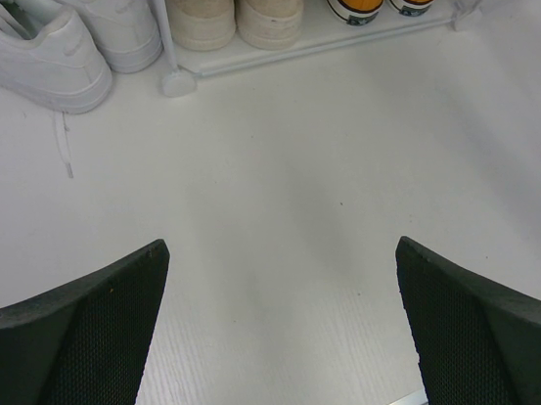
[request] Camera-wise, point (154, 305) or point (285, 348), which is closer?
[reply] point (154, 305)
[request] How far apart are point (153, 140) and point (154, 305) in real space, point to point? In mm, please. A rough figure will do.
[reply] 322
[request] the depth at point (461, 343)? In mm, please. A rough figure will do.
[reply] 92
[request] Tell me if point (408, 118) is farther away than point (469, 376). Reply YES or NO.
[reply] YES
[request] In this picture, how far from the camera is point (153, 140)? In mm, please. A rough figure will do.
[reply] 427
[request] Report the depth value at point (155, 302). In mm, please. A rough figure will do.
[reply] 136
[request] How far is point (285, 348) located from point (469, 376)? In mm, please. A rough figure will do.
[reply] 309
